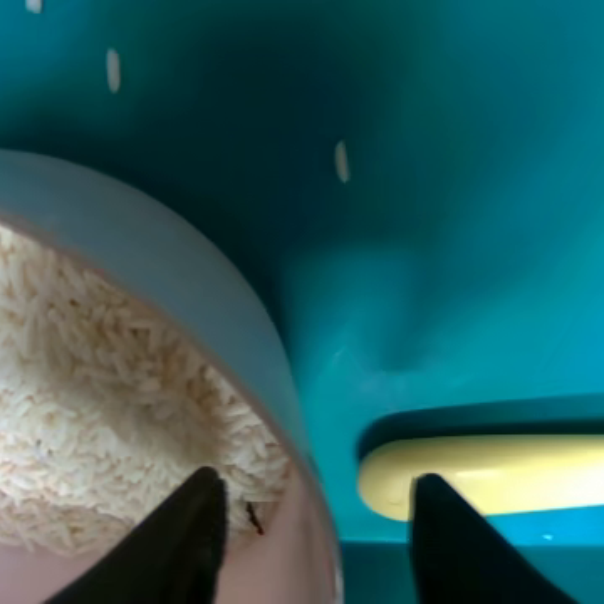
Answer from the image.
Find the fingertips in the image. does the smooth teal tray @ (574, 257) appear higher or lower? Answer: Higher
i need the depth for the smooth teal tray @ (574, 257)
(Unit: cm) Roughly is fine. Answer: 10 centimeters
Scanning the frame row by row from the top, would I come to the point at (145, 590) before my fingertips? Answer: No
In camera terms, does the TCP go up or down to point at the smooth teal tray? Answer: Up
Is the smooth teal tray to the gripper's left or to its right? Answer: Right
